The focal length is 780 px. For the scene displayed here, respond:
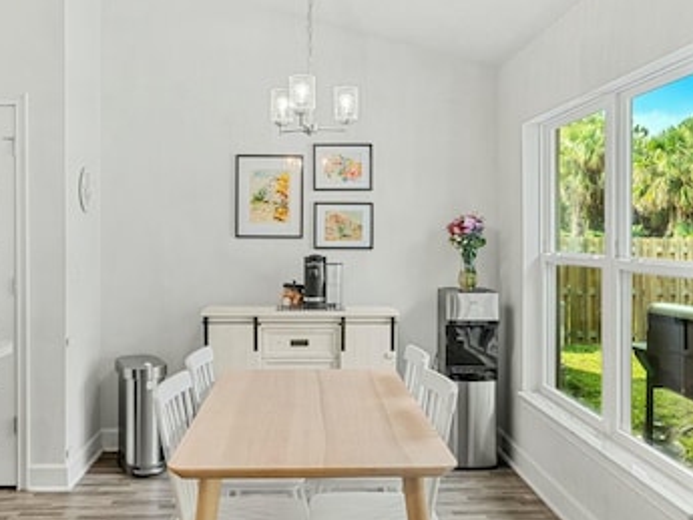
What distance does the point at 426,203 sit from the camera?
16.7ft

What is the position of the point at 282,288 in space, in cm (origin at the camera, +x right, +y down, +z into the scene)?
(-42, 18, 500)

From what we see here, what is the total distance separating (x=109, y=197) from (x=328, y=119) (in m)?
1.50

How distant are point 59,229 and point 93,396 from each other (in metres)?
1.19

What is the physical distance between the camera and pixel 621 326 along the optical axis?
3446 mm

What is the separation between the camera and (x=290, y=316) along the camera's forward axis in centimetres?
460

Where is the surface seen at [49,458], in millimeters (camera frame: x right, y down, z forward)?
(-1597, 1066, 4120)

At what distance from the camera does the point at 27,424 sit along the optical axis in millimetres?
4100

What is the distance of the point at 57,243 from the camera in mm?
4093

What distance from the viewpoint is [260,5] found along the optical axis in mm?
4903

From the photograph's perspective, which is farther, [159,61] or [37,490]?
[159,61]

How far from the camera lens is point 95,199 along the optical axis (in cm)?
477

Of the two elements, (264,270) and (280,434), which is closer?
(280,434)

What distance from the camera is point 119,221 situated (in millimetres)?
4905

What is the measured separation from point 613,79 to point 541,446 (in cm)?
199

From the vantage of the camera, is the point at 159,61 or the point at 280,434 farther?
the point at 159,61

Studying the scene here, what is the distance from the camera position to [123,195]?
491 centimetres

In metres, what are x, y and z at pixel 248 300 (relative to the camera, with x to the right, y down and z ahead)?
(-0.64, 0.26, 4.99)

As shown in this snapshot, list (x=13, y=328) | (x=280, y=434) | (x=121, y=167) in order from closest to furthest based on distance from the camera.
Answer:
(x=280, y=434), (x=13, y=328), (x=121, y=167)

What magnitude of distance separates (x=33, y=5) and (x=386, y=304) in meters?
2.73

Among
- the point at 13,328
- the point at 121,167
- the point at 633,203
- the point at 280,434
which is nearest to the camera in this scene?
the point at 280,434

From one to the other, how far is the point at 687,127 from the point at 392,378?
151 centimetres

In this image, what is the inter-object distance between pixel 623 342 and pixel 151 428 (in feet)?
8.49
